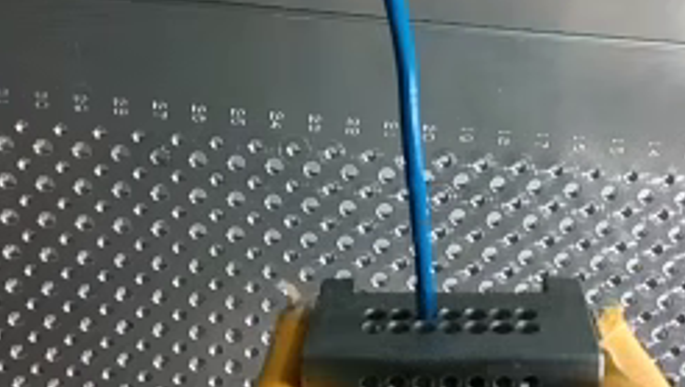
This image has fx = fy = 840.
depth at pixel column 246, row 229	18 in
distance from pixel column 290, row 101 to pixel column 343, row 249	3 in
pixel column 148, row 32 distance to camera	17 in
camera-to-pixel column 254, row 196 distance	18 in
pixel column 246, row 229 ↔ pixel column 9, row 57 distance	6 in
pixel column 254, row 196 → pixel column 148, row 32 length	4 in
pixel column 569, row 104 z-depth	17 in
